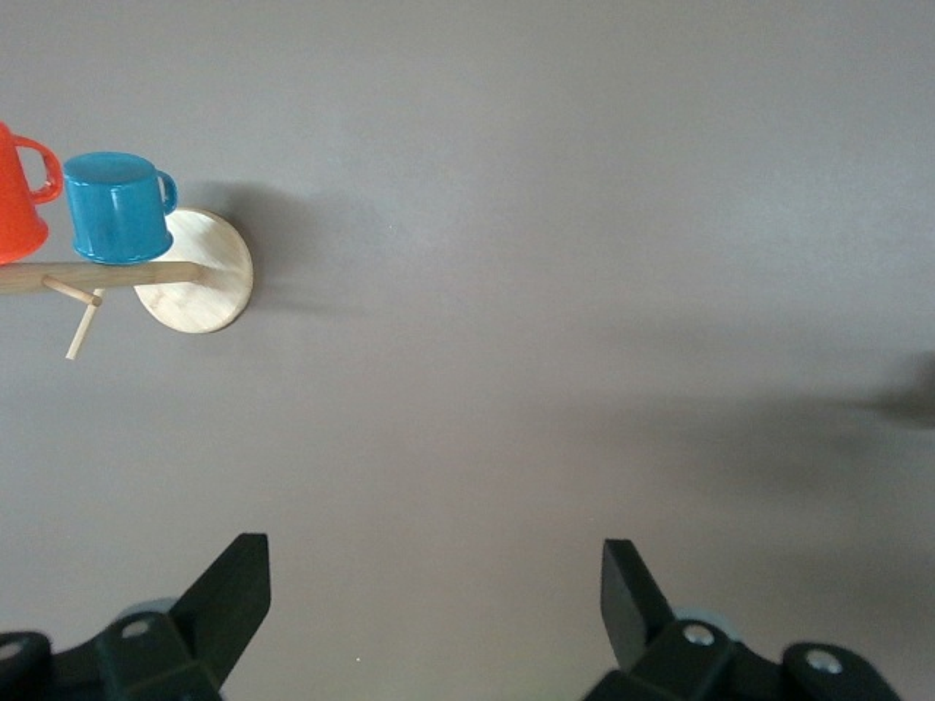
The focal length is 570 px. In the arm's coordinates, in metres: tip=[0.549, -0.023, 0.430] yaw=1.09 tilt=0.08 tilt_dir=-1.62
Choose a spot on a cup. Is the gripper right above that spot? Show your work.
Cup: at (119, 203)
Where the gripper would land: (493, 365)
Gap right in the image: about -0.283 m
Gap up in the image: about 0.153 m
Image right, in the arm's axes = (cos(yaw), sin(yaw)) = (cos(1.09), sin(1.09)) = (0.462, 0.887)
Image up, in the arm's axes = (-sin(yaw), cos(yaw)) = (-0.887, 0.462)
Move = gap right * image right + gap up * image up = -0.283 * (0.462, 0.887) + 0.153 * (-0.887, 0.462) = (-0.266, -0.180) m
Target = tip + move = (0.549, -0.023) + (-0.266, -0.180) = (0.283, -0.203) m
Length of the move = sqrt((-0.266)^2 + (-0.180)^2) = 0.321 m
Lined up (within 0.02 m)? 0.321 >= 0.02, so no
